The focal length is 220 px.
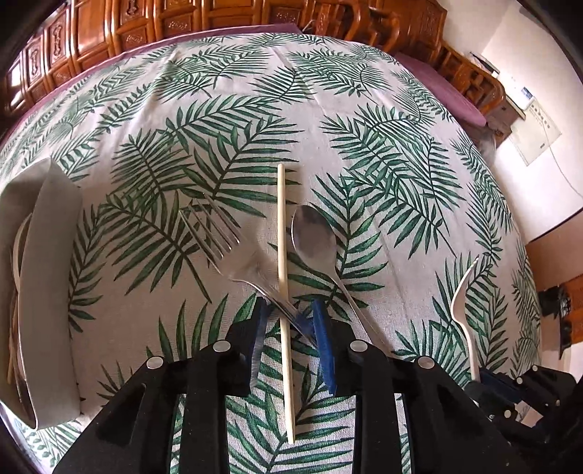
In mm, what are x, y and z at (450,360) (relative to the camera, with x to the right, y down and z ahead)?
(129, 91, 131)

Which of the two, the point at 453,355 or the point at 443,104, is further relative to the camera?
the point at 443,104

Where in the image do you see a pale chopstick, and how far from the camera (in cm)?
(282,263), 14.0 cm

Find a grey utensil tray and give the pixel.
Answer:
(54, 291)

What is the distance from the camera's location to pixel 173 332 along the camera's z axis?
11.5cm

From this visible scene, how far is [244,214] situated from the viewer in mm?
149

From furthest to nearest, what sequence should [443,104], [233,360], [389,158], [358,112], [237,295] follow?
[443,104]
[358,112]
[389,158]
[237,295]
[233,360]

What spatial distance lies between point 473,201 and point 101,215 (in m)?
0.38

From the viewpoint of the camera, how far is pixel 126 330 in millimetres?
109

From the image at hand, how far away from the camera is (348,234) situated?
0.510 feet

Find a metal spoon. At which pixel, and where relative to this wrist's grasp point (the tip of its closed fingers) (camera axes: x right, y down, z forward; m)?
(315, 242), offset (0.015, -0.039, 0.010)

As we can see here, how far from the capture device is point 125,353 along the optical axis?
0.339 feet

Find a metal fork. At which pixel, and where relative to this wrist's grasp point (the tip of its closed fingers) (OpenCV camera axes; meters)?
[241,257], offset (-0.031, -0.029, 0.008)

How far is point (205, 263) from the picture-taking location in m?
0.13

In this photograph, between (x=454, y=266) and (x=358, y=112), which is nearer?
(x=454, y=266)

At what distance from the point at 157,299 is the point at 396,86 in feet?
1.42

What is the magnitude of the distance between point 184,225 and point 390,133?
0.23 meters

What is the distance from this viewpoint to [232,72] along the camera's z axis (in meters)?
0.22

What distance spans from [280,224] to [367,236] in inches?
2.49

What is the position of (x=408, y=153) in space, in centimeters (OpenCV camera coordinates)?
(12.8, -10.3, 20.5)

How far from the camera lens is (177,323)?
4.63 inches
